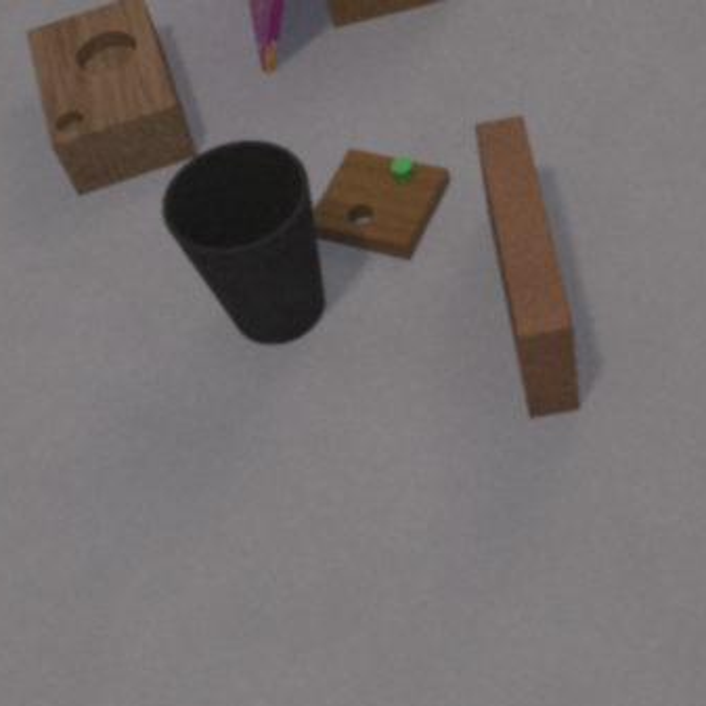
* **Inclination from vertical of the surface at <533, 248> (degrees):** 90
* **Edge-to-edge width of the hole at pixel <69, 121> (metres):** 0.016
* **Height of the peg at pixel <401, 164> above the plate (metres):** 0.008
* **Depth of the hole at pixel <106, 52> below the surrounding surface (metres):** 0.012
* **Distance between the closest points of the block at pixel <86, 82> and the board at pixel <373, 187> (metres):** 0.095
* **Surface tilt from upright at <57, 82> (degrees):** 90
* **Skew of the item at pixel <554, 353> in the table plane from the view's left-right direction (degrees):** 85
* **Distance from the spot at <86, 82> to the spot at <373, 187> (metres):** 0.188
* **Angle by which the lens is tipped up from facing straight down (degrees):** 37
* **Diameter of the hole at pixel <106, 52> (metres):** 0.037
